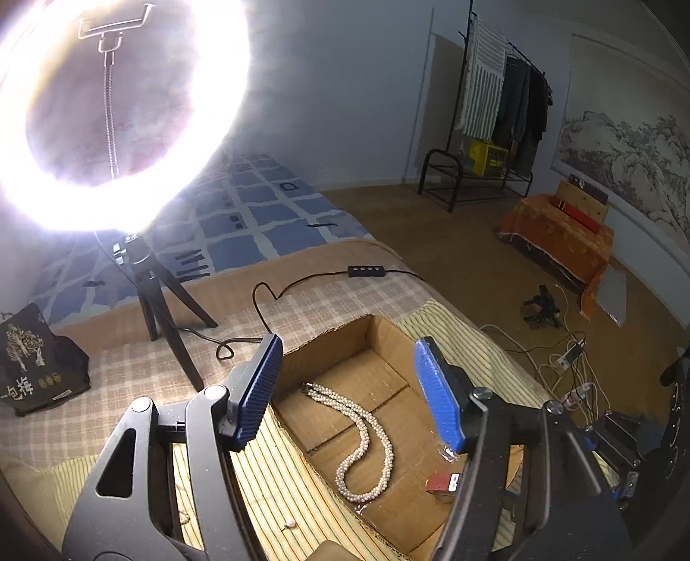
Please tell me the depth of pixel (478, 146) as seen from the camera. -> Around 67.1 inches.
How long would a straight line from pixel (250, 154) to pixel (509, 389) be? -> Estimated: 57.7 inches.
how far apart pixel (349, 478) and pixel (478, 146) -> Straight line: 85.1 inches.
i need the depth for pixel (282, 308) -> About 16.1 inches.
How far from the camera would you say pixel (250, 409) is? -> 2.8 inches, roughly.
